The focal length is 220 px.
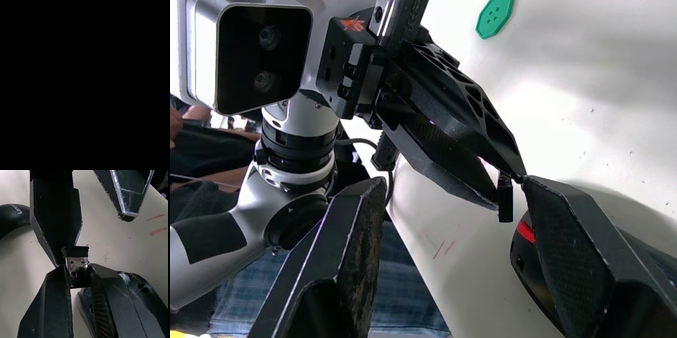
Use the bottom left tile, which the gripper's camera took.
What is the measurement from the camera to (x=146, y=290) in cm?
18.4

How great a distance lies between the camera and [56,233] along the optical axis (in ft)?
0.401

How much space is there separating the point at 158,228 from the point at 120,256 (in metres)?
0.057

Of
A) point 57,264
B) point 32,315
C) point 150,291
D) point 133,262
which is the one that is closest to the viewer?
point 32,315

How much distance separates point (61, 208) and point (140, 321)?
0.277ft

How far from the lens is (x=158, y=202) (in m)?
0.279

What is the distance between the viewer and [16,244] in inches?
10.18

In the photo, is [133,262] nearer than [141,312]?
No

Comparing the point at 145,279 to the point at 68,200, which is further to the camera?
the point at 145,279

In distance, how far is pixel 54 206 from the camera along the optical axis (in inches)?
5.10

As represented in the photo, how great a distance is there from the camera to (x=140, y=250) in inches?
9.27

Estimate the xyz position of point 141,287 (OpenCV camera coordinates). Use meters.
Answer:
(0.046, 0.027, 0.186)

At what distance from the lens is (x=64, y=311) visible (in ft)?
0.226

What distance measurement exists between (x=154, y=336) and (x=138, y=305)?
10mm

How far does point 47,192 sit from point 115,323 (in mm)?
92

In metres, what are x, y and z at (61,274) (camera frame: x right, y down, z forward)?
(-0.009, 0.008, 0.090)

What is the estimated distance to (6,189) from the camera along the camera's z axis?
334 millimetres

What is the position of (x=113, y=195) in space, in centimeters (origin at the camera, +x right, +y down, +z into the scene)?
(0.8, -1.7, 6.6)

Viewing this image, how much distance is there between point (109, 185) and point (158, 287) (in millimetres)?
162

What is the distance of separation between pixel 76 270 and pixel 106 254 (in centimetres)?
13.2

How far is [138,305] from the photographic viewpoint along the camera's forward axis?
7.2 cm

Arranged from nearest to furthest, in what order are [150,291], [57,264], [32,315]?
[32,315], [57,264], [150,291]

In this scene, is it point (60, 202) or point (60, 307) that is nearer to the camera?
point (60, 307)
